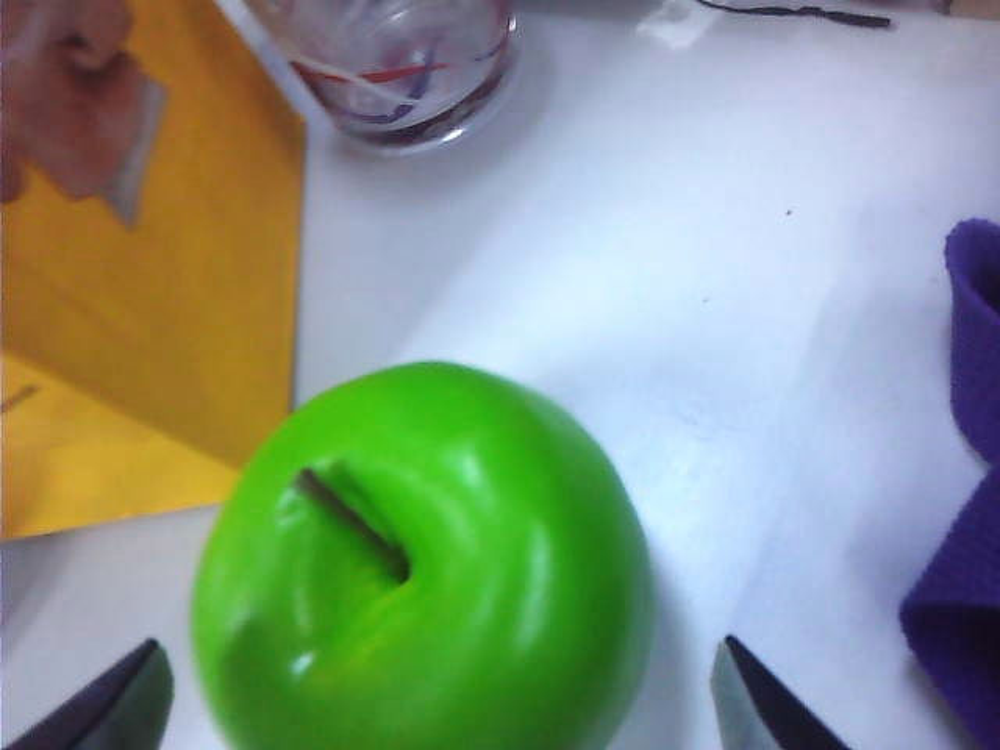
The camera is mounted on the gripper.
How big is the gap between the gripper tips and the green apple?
0.6 inches.
